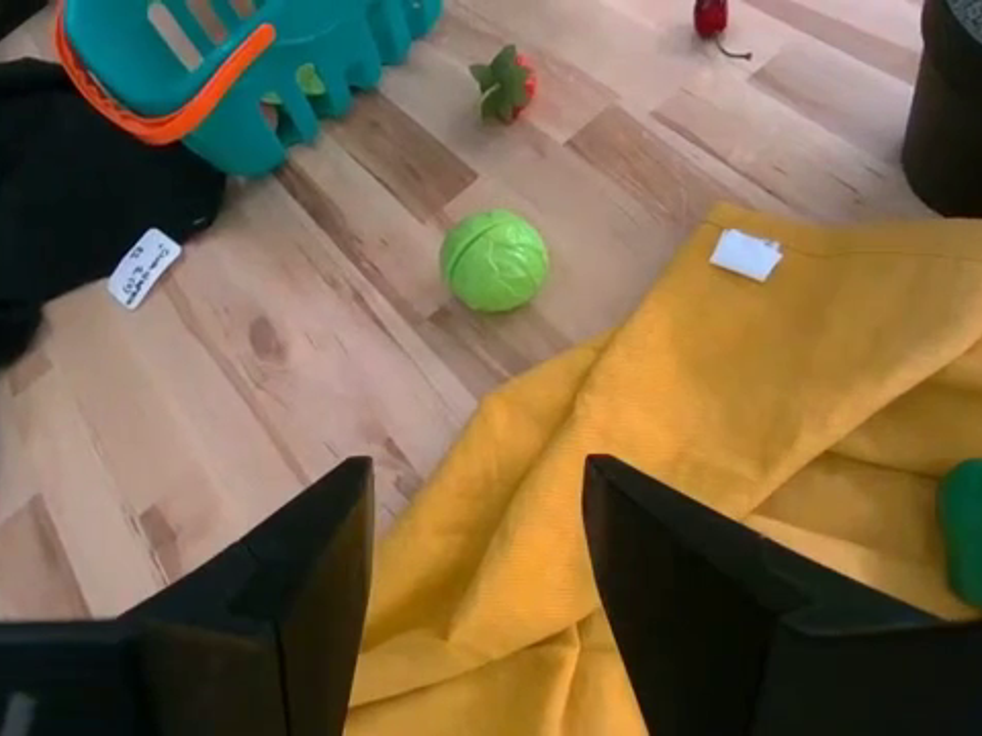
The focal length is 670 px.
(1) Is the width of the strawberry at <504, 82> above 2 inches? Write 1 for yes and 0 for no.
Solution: 0
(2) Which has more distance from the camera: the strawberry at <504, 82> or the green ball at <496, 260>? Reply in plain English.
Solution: The strawberry.
